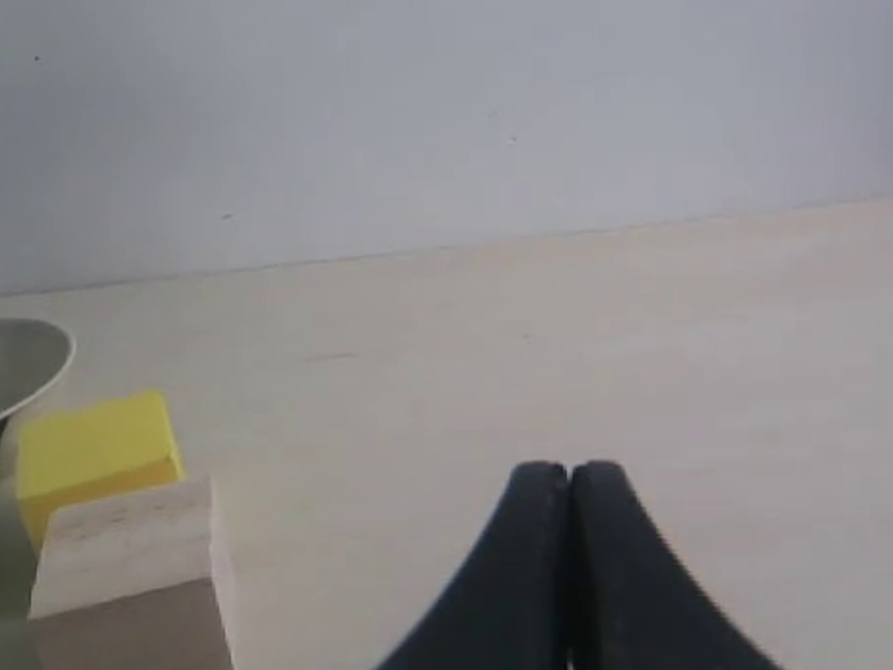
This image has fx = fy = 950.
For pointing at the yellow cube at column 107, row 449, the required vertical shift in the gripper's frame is down.
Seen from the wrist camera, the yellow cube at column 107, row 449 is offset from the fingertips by 19.0 centimetres to the left.
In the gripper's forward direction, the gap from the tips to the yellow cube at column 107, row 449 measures 25.8 centimetres.
